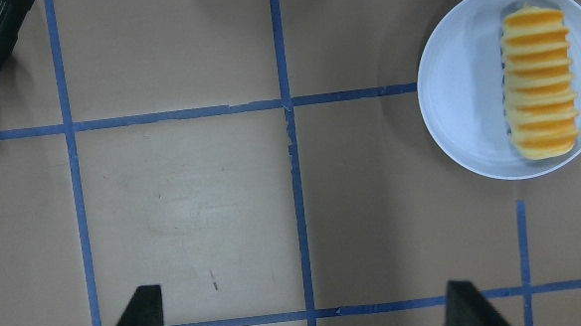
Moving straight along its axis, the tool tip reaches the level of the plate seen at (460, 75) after 13.5 in.
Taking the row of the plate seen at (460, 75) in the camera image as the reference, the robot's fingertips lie below it.
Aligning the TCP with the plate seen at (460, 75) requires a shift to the right.
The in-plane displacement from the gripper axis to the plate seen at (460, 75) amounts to 7.6 in to the right and 2.9 in up.
